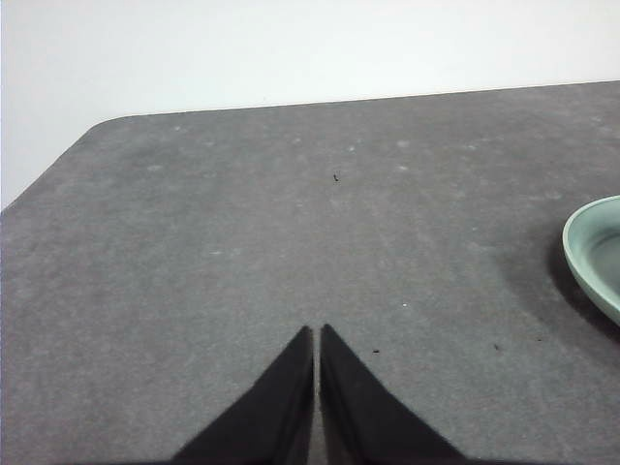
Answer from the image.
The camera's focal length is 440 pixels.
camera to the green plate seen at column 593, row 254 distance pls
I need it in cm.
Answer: ~34 centimetres
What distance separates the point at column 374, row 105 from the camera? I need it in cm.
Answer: ~68 centimetres
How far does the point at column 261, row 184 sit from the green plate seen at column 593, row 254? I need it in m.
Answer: ~0.31 metres
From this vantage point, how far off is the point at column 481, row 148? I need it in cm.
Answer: ~52 centimetres
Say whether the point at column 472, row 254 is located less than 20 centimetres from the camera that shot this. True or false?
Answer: False
